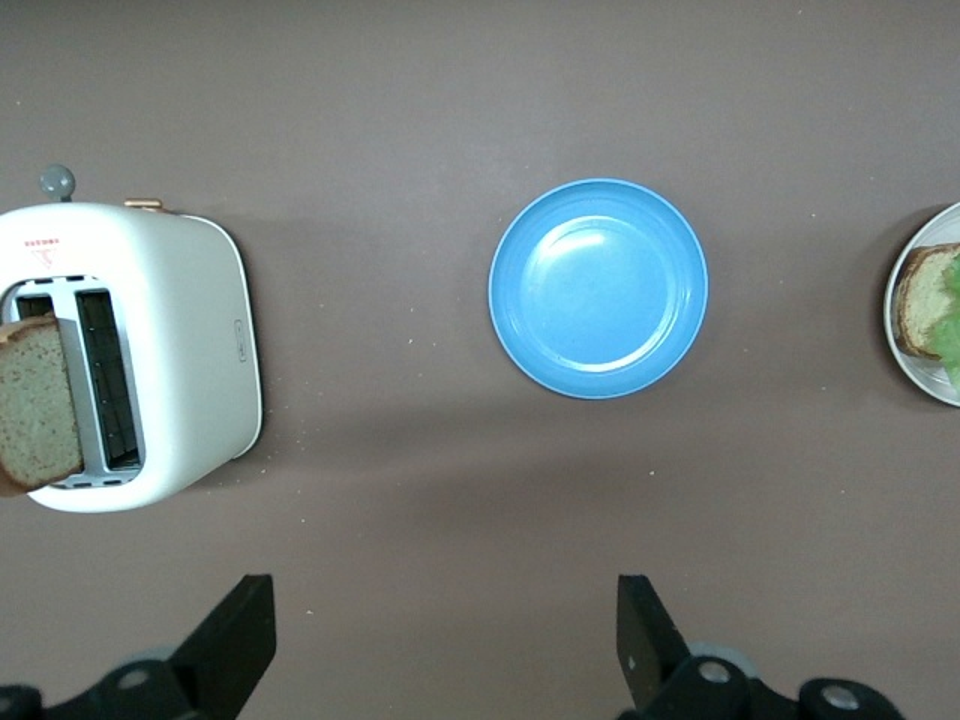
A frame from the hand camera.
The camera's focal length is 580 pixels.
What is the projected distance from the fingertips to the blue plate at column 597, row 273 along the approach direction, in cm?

~38.9 centimeters.

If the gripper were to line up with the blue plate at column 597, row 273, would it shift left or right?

Right.

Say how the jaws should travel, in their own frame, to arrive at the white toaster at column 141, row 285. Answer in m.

0.228 meters to the left, 0.097 meters up and 0.244 meters forward.

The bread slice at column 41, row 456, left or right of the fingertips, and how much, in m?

0.282 meters to the left.

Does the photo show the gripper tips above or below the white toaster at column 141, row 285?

Below.

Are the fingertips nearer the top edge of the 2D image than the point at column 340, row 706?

Yes.

